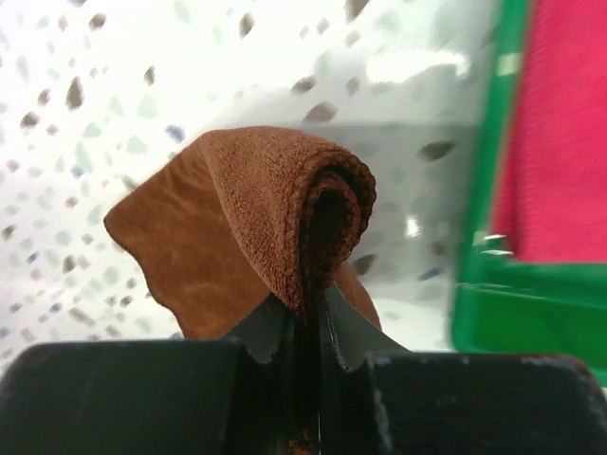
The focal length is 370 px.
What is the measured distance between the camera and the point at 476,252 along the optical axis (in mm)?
182

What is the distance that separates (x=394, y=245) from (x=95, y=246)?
0.878ft

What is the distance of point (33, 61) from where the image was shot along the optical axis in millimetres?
288

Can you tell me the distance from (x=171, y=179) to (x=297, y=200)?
19.7 centimetres

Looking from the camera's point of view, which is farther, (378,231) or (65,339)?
(65,339)

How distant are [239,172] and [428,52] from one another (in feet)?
0.47

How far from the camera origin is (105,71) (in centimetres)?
27.3

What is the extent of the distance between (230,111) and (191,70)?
0.04 metres

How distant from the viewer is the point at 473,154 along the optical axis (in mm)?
223

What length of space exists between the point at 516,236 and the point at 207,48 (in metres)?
0.23

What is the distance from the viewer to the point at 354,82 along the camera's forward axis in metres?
0.23

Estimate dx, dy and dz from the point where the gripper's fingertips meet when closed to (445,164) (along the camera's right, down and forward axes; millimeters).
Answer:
(84, -60, 80)

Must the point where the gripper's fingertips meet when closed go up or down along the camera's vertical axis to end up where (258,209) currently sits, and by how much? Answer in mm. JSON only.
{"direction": "up", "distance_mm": 26}

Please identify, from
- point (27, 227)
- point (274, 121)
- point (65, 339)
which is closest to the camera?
point (274, 121)

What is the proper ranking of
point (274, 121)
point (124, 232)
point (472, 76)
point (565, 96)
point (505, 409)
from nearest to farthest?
point (505, 409)
point (565, 96)
point (472, 76)
point (274, 121)
point (124, 232)

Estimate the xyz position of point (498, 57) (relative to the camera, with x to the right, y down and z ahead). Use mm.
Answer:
(78, -73, 154)

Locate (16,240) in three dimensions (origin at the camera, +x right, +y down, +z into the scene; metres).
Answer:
(-0.293, 0.007, 0.367)

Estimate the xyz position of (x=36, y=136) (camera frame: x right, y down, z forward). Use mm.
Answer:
(-234, -82, 314)

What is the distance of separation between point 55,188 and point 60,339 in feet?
0.59

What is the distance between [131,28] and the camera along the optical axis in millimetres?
256

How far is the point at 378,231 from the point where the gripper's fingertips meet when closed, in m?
0.12

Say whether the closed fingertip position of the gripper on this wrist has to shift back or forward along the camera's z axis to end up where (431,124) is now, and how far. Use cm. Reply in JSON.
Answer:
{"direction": "forward", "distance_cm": 7.4}

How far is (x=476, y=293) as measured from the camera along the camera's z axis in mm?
189

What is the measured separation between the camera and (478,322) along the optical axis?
0.22 m

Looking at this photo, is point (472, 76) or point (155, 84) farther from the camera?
point (155, 84)

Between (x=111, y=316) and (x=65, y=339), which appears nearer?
(x=111, y=316)

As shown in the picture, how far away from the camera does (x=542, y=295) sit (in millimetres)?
236
